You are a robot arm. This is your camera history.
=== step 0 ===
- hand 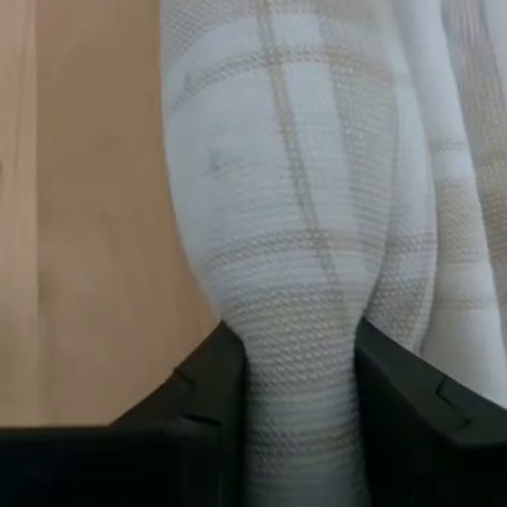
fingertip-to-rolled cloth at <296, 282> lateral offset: Left: 0.3 cm.
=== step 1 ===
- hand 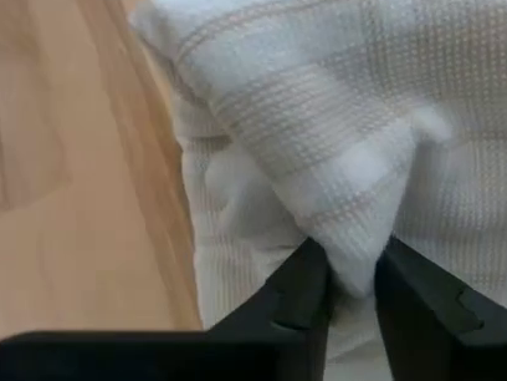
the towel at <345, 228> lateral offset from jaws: Left: 0.4 cm.
